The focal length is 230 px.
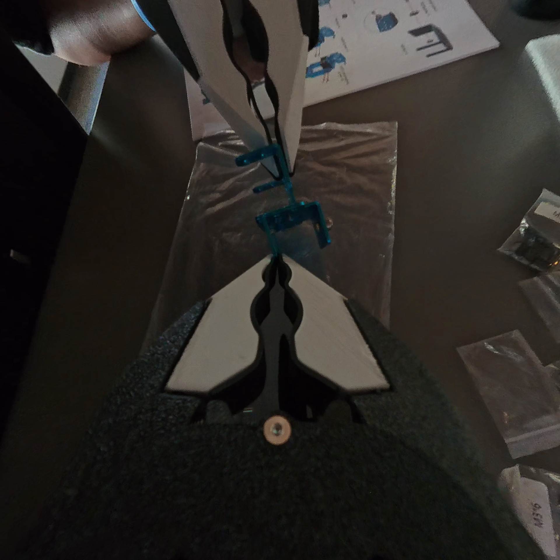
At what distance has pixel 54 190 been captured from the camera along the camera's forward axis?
22.3 cm

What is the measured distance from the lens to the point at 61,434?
0.170 meters

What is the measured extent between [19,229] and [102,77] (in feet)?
7.016

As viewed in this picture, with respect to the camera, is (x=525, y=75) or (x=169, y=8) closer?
(x=169, y=8)

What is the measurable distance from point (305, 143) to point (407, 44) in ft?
0.465

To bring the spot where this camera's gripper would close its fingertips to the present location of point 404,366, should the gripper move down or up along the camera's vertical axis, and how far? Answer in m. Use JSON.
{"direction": "down", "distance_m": 0.041}

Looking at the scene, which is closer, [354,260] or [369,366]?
[369,366]

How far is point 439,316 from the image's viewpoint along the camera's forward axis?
0.508ft

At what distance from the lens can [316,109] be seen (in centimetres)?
21.9

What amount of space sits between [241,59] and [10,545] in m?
0.363

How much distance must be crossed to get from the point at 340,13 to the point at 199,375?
0.364m

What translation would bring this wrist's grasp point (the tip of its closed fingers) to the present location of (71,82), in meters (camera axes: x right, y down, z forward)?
(-1.407, -1.320, 1.435)

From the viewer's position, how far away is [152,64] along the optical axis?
10.77 inches

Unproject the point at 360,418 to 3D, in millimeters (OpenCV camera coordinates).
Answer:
(20, 34, 58)

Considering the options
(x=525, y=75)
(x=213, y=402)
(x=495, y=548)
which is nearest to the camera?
(x=495, y=548)

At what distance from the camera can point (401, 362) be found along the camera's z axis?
0.231 feet

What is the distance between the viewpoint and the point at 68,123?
246 mm

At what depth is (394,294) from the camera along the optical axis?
16.3 cm

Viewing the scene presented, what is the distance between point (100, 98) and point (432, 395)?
0.402 metres

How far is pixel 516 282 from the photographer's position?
153mm

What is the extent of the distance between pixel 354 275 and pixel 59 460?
0.807 ft

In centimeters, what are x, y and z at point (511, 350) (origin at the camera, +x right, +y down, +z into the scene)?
(14.1, 4.3, 14.3)

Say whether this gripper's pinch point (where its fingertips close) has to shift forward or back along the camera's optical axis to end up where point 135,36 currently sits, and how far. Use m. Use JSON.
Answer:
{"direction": "forward", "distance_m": 0.123}

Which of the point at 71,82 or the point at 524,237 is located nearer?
the point at 524,237

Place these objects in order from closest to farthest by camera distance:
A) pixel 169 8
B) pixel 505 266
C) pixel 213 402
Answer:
pixel 213 402 < pixel 169 8 < pixel 505 266

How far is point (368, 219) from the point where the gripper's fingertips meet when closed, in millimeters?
82

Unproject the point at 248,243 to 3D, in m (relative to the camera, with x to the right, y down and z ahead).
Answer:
(-0.026, -0.029, 0.191)
